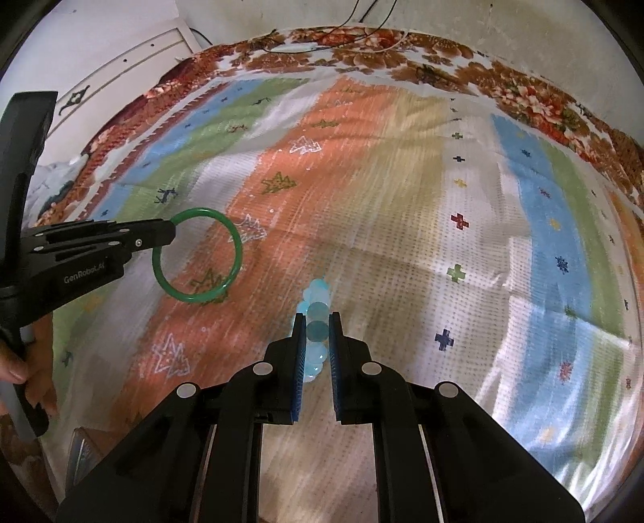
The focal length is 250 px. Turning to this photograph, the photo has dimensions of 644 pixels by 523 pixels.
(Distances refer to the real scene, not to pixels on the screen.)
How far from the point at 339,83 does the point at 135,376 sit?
1.795ft

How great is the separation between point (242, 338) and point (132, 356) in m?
0.115

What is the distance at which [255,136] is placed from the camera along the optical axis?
12.32 inches

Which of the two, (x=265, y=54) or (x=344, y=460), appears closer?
(x=344, y=460)

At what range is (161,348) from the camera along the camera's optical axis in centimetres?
16.9

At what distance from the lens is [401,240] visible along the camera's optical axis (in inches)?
7.97

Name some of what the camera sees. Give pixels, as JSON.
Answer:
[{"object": "pale blue bead bracelet", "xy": [316, 312]}, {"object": "white cabinet", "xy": [121, 68]}]

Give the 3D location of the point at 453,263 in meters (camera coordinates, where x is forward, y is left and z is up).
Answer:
(0.186, -0.110, 0.000)

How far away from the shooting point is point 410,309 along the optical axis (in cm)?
17.3

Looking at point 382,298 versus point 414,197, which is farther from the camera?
point 414,197

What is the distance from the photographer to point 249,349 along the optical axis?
0.169 meters

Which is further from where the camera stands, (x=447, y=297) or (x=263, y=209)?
(x=263, y=209)

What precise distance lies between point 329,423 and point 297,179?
230mm

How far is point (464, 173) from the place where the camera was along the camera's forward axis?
0.242 meters

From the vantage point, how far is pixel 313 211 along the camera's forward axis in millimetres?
229

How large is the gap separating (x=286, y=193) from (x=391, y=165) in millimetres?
122

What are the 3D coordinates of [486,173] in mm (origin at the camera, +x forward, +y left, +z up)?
(240, -203, 110)

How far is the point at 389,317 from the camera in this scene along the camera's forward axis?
0.564 ft
